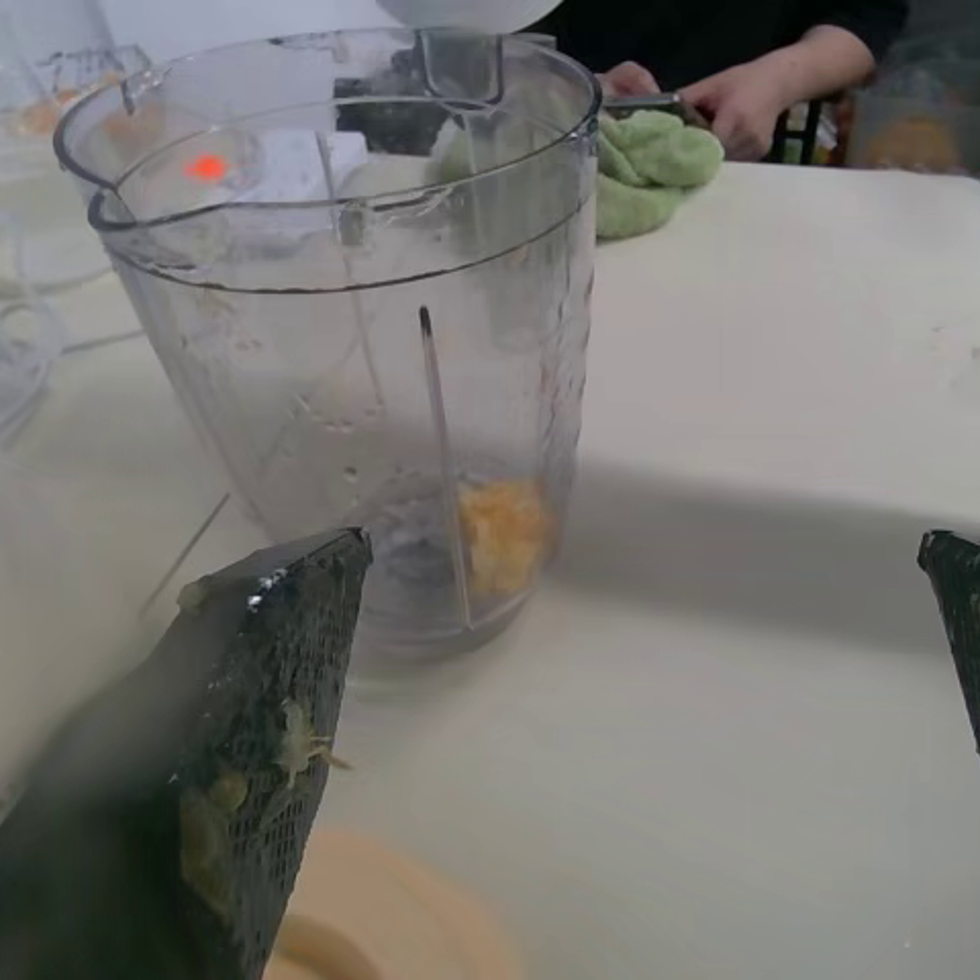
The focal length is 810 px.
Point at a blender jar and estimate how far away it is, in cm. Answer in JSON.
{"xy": [341, 219], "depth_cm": 15.6}
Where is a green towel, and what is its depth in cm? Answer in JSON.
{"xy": [656, 158], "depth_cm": 53.8}
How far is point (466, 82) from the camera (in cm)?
24.6
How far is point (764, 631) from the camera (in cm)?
29.4
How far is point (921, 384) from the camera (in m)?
0.41
